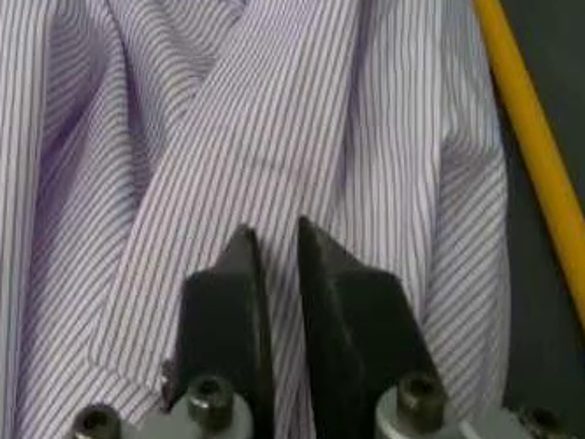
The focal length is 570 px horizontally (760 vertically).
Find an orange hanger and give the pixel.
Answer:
(547, 179)

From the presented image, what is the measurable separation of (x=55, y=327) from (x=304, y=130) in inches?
3.11

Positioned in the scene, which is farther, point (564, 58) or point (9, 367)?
point (564, 58)

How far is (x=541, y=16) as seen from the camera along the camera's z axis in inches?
10.00

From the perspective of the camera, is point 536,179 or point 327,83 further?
point 536,179

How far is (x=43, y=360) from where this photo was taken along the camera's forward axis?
0.485 ft

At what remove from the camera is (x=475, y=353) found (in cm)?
14.9

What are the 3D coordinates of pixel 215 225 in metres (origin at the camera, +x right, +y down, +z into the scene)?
(-0.020, 0.001, 0.147)

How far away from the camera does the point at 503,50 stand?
0.236m

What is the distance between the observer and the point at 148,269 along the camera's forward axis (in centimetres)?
14.5

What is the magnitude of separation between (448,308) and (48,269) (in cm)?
11.0

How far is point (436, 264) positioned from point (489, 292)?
0.048ft

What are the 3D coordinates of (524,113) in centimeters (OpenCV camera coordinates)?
(8.5, -2.9, 22.5)

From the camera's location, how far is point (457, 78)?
16.8cm

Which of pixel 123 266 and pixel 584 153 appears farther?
pixel 584 153

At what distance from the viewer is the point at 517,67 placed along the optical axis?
0.232 metres

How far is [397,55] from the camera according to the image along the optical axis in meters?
0.171

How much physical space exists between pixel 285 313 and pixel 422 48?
72 mm
